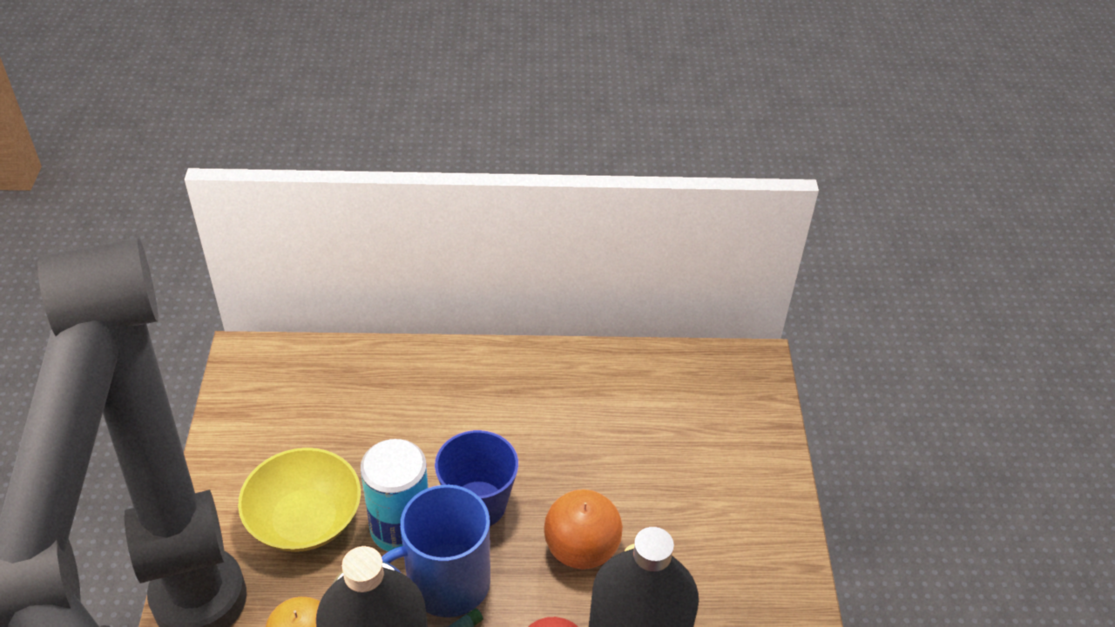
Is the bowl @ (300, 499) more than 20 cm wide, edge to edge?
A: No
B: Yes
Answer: A
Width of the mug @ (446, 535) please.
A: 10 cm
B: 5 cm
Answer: A
